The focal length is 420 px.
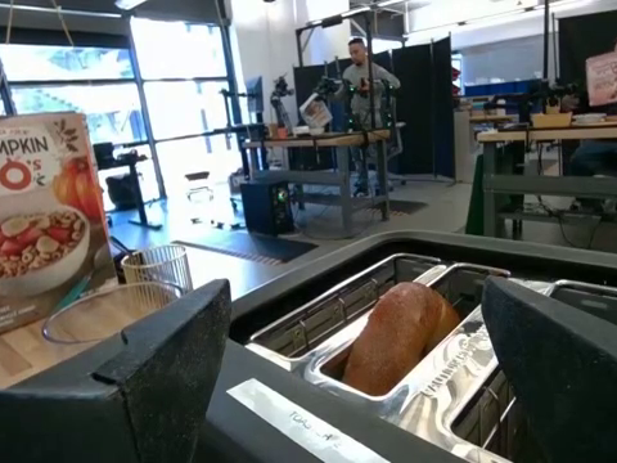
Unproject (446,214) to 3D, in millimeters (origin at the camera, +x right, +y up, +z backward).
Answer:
(1209, 152, -3607)

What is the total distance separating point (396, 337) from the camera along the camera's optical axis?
0.611 feet

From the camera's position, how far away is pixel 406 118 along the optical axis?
15.050 feet

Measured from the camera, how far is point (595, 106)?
2195 millimetres

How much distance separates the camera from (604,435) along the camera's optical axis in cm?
6.8

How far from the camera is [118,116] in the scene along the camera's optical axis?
4894 millimetres

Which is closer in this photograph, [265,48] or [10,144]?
[10,144]

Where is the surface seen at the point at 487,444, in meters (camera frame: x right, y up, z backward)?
(0.068, -0.080, -0.154)

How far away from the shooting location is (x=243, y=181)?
3.780 metres

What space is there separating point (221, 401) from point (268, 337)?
6.2 cm

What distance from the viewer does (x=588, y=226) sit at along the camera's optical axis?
274.3 centimetres

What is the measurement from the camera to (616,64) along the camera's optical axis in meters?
2.084

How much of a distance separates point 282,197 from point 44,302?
3.121 metres

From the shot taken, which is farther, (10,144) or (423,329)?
(10,144)

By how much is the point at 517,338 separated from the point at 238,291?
2.635 metres

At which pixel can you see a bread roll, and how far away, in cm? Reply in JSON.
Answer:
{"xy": [400, 337], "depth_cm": 18.6}

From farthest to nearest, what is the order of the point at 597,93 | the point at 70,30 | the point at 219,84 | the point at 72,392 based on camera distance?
the point at 219,84, the point at 70,30, the point at 597,93, the point at 72,392

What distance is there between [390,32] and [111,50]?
319.7 cm
